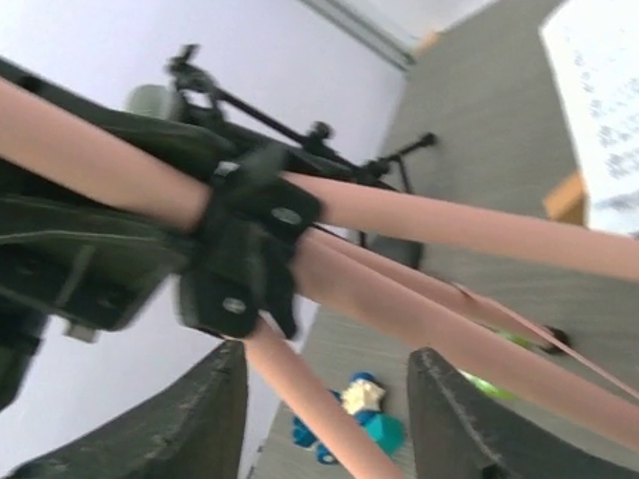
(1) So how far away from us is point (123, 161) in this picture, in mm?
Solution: 175 mm
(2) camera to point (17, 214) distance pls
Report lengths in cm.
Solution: 18.5 cm
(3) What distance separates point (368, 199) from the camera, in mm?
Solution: 180 mm
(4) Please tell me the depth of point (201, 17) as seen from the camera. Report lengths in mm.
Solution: 867 mm
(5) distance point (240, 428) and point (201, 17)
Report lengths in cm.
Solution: 82.1 cm
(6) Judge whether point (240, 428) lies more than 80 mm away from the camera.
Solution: yes
